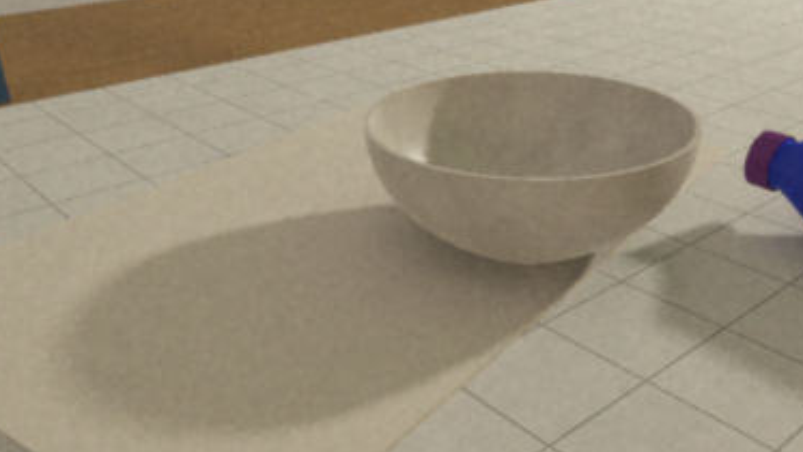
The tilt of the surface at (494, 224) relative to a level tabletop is 65°.
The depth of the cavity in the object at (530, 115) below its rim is 2.3 inches.
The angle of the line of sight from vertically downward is 64°.
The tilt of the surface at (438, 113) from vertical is 17°.
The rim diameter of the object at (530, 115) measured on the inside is 6.1 inches.
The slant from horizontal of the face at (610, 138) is 58°.
